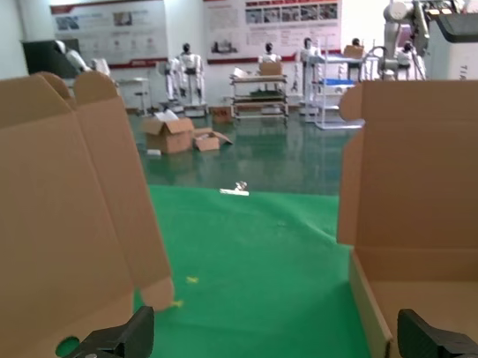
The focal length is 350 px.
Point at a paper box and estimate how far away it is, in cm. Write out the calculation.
Location: (169, 137)
Edge pixels: (145, 134), (191, 136)
Size in the image = √((191 − 145)² + (136 − 134)²) = 46 px
Physical size ≈ 38.0 cm
Depth = focal length × physical size ÷ size in the image = 350 × 38.0 ÷ 46 = 289.1 cm
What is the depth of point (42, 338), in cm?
33.2
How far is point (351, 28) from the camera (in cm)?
377.4
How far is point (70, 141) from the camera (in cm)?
32.6
